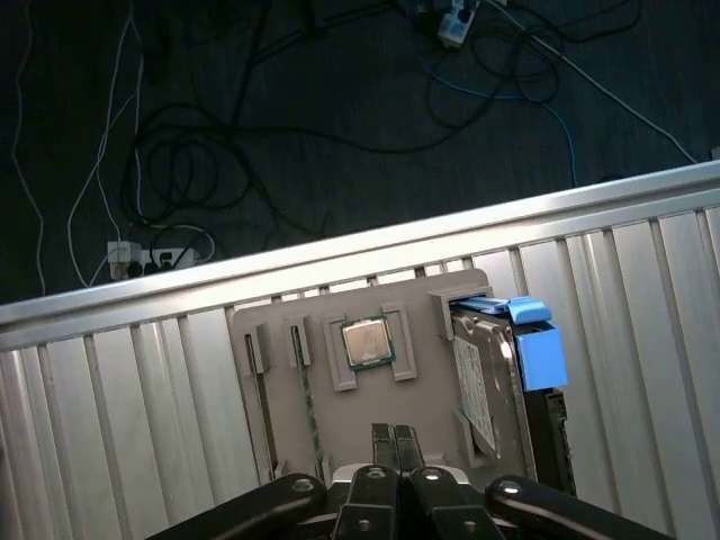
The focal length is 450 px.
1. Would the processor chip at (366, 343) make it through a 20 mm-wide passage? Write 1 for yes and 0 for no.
0
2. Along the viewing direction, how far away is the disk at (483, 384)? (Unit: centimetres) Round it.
Roughly 26 cm from the viewpoint.
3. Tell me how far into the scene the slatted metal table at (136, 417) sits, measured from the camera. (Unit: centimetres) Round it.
36 cm, roughly.
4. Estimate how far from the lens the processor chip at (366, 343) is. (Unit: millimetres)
The processor chip at (366, 343) sits about 346 mm away.
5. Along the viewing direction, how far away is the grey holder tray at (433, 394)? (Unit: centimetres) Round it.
35 cm from the camera.
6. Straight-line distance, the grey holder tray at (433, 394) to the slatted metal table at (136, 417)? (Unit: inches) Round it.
Looks like 10 in.
